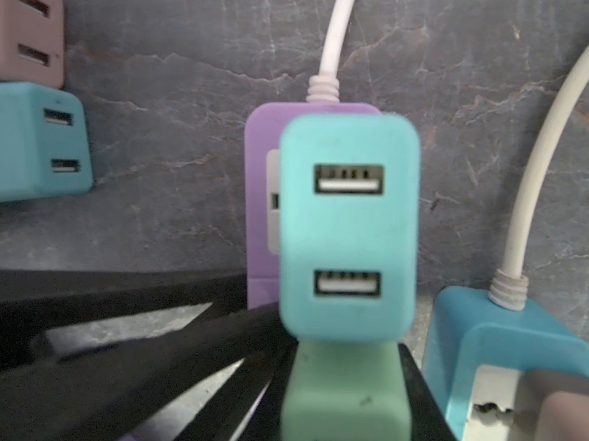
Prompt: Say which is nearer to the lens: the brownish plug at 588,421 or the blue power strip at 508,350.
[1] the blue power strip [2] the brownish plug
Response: [2]

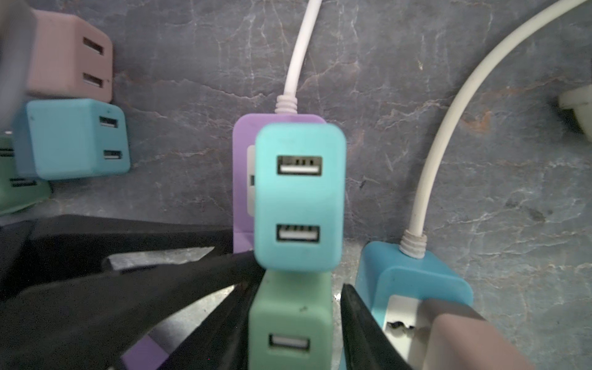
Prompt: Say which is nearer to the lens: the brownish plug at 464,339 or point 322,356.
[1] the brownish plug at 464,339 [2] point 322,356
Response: [2]

